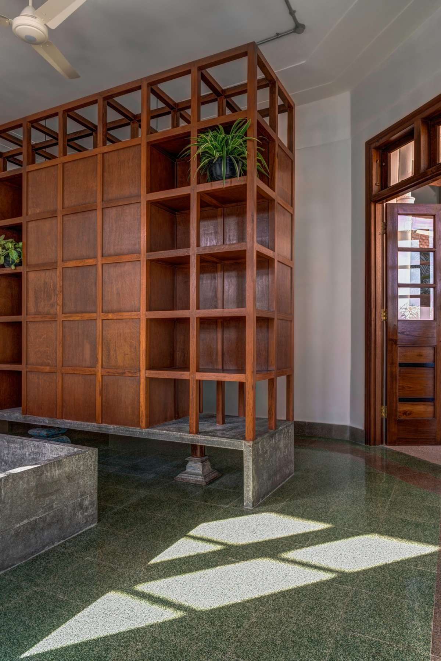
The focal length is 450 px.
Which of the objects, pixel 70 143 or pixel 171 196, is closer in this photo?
pixel 171 196

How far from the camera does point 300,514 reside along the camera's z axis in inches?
108

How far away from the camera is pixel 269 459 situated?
310cm

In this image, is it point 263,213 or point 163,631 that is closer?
point 163,631

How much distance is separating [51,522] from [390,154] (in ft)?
13.6

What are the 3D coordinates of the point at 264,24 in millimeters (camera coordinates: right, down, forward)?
(355, -2472, 3637)

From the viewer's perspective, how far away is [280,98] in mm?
3529

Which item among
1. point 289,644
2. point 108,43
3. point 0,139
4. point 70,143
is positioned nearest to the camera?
point 289,644

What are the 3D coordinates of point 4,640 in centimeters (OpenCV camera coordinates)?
(-76, 109, 159)

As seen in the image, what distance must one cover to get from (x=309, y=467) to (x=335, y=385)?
128 cm

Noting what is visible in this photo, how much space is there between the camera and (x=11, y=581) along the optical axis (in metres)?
1.99

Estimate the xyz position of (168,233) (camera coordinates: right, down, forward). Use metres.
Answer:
(-0.42, -0.79, 3.66)

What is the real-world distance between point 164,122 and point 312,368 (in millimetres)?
3333

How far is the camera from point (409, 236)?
462cm

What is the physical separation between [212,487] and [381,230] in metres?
2.95

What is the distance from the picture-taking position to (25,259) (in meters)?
3.90

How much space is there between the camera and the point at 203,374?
3.04 metres

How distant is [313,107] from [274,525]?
14.0 feet

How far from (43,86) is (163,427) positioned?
12.4ft

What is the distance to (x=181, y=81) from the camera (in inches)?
178

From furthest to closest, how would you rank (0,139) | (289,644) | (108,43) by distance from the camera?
(0,139), (108,43), (289,644)

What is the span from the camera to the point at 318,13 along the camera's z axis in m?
3.48

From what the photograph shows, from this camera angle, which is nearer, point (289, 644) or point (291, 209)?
point (289, 644)
